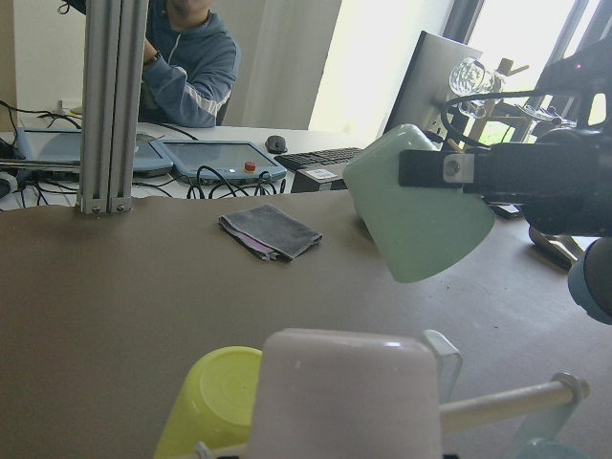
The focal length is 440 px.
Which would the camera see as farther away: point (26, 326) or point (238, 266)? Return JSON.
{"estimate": "point (238, 266)"}

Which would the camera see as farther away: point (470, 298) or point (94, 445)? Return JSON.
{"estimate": "point (470, 298)"}

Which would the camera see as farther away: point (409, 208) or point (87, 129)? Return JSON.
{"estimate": "point (87, 129)"}

